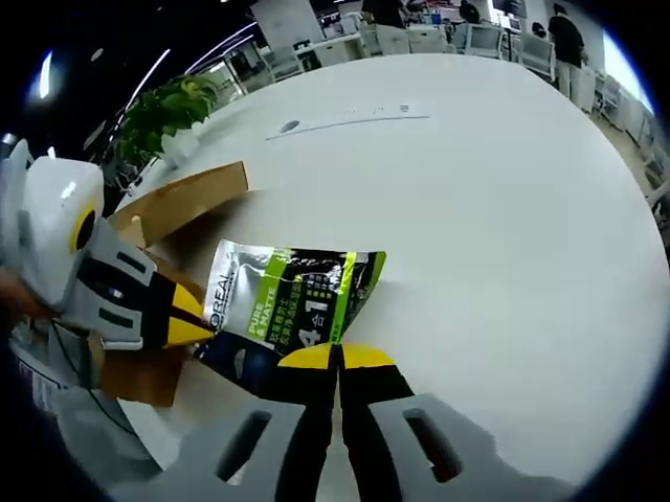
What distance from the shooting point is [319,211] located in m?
0.217

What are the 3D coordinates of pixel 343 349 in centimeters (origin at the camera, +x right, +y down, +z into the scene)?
(0.4, 4.7, 9.4)

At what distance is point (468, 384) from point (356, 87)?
54.2 centimetres

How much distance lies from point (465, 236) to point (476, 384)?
0.111 m

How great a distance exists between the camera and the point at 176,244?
290 mm

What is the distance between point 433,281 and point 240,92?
603.5cm

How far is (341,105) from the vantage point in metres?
0.356

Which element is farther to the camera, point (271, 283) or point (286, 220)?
point (286, 220)

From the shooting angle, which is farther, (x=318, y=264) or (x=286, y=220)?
(x=286, y=220)

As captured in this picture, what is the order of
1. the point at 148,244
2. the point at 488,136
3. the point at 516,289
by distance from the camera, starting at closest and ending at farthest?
the point at 516,289 → the point at 148,244 → the point at 488,136

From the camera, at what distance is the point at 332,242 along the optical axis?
0.629 feet

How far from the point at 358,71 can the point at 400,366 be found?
69.7 centimetres

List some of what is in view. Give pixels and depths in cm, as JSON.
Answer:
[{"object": "open cardboard shoe box", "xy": [183, 209], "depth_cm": 17.4}, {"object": "round white table", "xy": [471, 199], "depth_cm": 16.9}, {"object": "potted plant", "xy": [173, 110], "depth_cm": 39.3}, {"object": "small round inset", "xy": [290, 126], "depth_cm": 36.9}]

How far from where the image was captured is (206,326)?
154mm

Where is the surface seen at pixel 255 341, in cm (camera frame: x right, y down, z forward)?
(-6.1, 7.2, 15.0)

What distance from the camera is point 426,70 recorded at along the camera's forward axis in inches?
15.17

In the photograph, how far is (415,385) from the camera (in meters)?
0.112

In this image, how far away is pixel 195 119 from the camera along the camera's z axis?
1.637 feet
